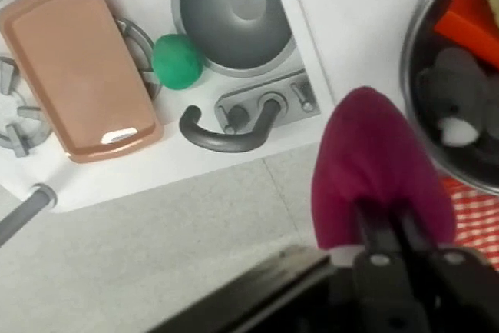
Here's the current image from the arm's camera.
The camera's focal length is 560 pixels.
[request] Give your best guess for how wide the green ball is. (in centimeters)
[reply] ~5.7 cm
